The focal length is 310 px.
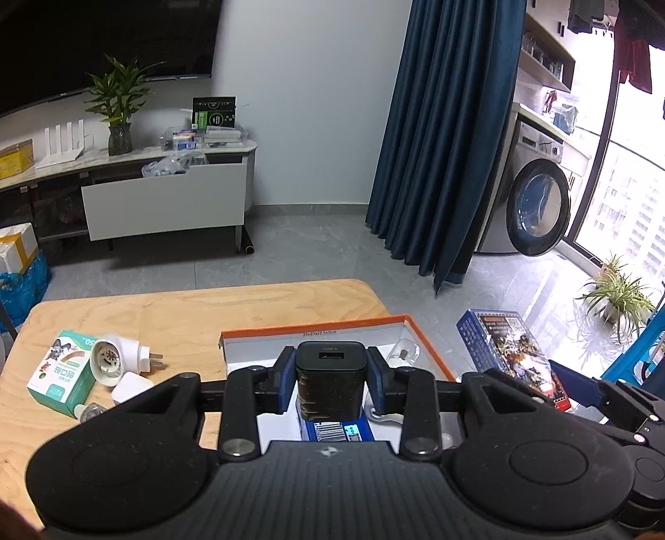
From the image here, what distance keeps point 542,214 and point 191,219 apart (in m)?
1.698

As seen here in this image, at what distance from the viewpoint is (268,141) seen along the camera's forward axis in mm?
1376

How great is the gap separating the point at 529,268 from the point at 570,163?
879mm

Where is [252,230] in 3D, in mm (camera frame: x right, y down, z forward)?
(-384, -267, 1467)

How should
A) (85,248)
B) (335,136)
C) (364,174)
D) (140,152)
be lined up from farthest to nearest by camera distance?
(364,174) > (335,136) > (85,248) > (140,152)

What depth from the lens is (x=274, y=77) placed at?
1184 mm

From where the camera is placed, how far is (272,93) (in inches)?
48.49

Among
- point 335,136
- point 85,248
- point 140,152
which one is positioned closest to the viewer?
point 140,152

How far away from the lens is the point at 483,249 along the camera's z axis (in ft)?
5.366

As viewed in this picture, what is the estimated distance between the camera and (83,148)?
3.098 ft

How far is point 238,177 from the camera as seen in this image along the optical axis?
99.2cm

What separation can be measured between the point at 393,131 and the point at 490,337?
4.678 feet

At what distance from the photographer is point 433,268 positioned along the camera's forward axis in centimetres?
132.7

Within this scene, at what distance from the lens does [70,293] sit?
2.899 feet

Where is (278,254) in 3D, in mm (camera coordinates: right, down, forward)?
(-226, -134, 1325)

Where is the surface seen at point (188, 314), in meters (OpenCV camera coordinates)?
(-0.195, 0.040, 0.392)

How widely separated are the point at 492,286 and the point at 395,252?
0.529 m

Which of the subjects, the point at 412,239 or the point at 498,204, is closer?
the point at 412,239

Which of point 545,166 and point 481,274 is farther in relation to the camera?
point 481,274

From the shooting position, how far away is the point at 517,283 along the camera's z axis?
1483 millimetres

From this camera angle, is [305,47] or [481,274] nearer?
[305,47]

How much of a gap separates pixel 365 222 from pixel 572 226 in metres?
1.942

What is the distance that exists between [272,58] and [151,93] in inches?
22.78
